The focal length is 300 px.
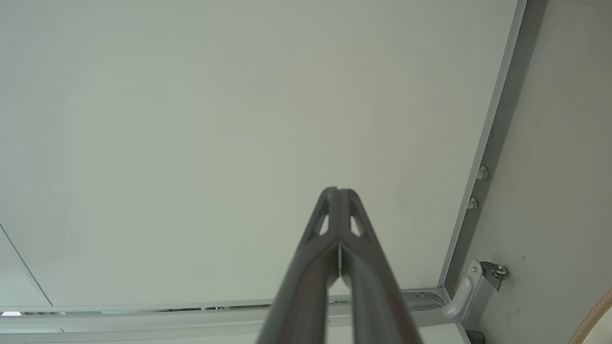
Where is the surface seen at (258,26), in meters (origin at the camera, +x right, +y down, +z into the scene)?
(-0.086, -0.267, 0.556)

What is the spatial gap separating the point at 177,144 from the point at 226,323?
504 millimetres

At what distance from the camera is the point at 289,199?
0.733 meters

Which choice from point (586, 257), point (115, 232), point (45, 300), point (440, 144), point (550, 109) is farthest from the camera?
point (45, 300)

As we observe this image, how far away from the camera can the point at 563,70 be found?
0.516 m

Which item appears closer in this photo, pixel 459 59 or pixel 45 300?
pixel 459 59

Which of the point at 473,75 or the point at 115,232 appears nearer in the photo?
the point at 473,75

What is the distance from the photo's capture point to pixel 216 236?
77.2cm

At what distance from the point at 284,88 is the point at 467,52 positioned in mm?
375

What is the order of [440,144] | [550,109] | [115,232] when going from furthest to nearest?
[115,232], [440,144], [550,109]

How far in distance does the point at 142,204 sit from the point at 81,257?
24.7cm

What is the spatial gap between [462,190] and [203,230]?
0.655 meters

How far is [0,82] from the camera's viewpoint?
57.7 cm

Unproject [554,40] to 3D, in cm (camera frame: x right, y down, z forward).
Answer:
(48.0, -25.5, 53.4)

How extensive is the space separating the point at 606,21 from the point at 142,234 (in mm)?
1018

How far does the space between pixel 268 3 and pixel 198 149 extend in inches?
12.75

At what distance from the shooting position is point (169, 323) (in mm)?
834

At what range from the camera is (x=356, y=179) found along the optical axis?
0.715 m

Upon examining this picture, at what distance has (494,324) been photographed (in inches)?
29.00

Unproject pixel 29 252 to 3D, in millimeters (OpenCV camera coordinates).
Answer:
(-686, 199, 771)

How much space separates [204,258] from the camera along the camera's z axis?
0.805 m

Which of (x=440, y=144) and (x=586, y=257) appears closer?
(x=586, y=257)

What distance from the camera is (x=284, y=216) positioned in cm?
75.6
